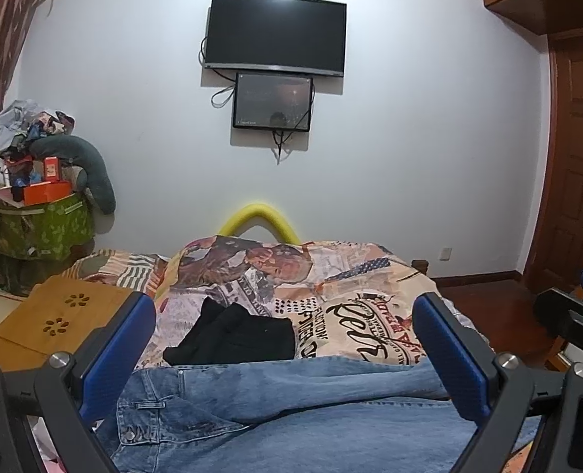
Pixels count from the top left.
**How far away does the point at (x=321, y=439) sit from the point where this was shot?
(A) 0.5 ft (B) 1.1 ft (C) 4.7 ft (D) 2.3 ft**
(B)

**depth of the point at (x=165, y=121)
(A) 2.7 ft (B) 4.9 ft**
(B)

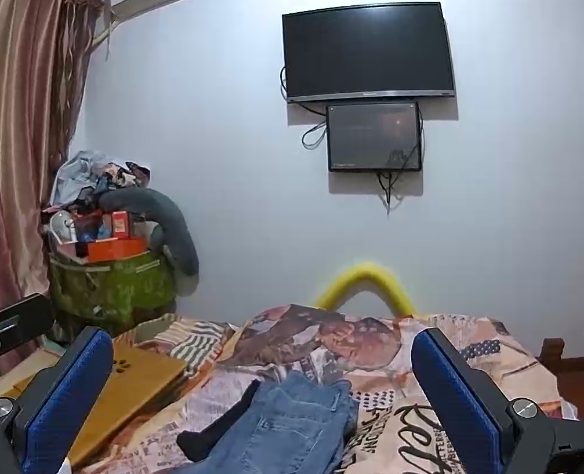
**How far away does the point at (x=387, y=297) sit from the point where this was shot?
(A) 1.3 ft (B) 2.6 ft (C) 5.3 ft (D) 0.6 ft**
(C)

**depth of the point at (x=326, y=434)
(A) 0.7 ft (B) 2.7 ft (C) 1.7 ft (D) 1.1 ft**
(C)

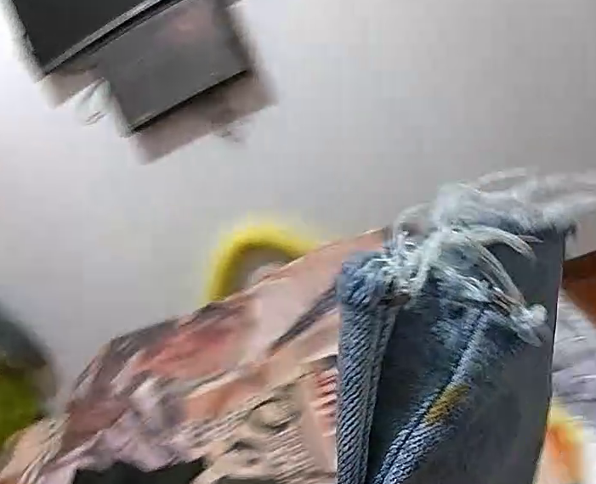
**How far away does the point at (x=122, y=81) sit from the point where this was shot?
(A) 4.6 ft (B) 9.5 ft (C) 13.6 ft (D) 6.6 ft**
(A)

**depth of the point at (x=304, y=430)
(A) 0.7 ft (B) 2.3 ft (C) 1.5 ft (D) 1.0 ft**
(C)

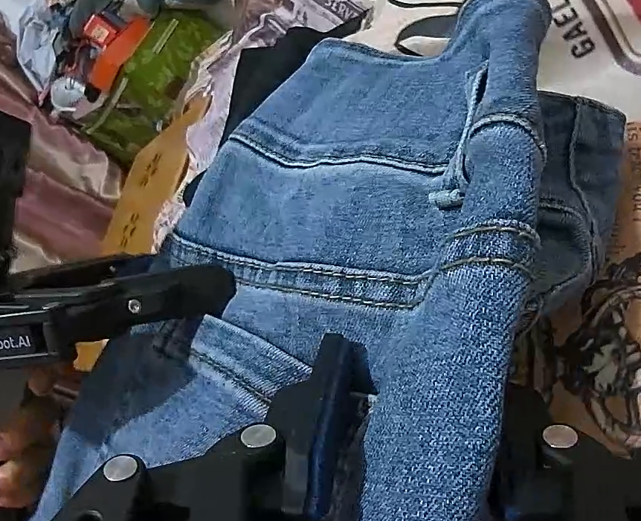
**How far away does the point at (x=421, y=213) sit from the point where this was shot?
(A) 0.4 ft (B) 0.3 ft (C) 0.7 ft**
(A)

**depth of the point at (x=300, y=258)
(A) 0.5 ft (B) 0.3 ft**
(A)

